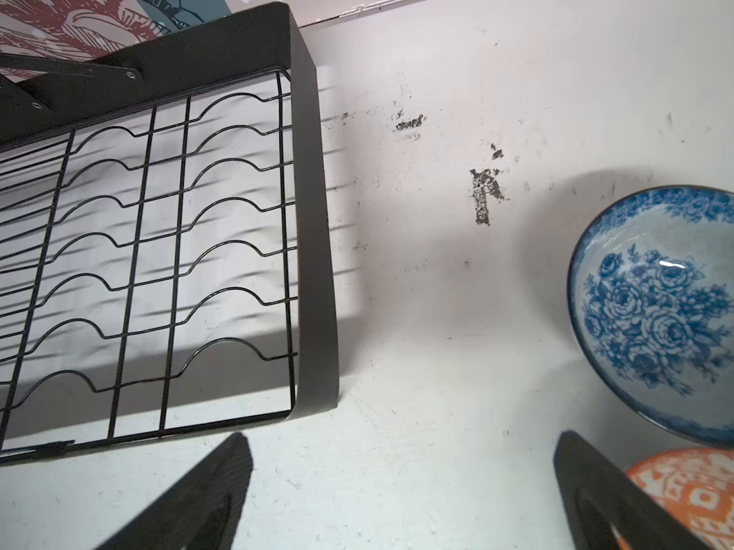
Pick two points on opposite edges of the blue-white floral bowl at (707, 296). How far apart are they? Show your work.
Actual size ≈ 11.7 cm
Opposite edges: (707, 188), (707, 443)
Apparent size = 443 - 188 = 255 px
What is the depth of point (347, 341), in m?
0.223
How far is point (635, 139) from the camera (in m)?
0.235
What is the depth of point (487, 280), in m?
0.221
